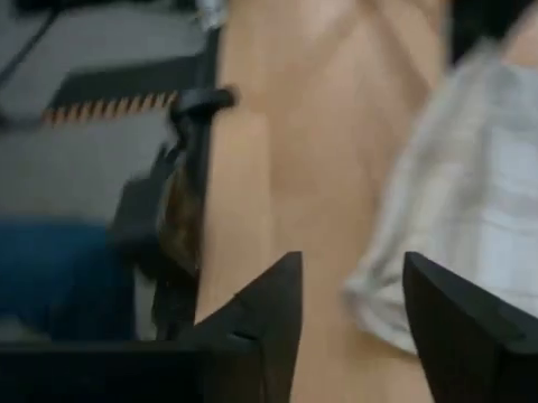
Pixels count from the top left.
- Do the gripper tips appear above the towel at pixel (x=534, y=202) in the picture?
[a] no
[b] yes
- a
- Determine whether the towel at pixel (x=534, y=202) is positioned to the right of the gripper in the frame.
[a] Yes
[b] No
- a
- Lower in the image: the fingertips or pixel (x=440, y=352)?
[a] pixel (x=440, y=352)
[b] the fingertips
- a
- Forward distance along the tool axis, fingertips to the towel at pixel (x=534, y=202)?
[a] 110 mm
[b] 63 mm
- a
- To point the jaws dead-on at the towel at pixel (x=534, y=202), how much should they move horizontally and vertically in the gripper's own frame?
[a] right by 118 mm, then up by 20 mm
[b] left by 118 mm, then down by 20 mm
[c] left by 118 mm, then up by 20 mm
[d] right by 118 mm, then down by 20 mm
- d
